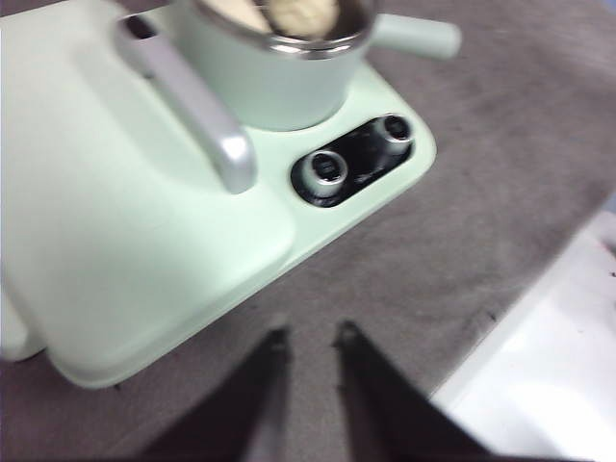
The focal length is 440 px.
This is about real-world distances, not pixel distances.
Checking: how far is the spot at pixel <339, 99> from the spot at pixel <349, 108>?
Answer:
2.9 cm
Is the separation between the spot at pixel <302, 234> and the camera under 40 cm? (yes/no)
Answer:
yes
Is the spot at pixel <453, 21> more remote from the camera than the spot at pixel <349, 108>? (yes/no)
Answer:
yes
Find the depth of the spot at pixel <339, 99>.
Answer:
37.3 cm
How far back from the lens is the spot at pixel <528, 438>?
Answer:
36.3 cm
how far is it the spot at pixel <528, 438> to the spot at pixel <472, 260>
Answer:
16.0 cm
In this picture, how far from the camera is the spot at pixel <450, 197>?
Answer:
45.9 cm
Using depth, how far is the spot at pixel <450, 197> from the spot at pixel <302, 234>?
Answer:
20.7 cm
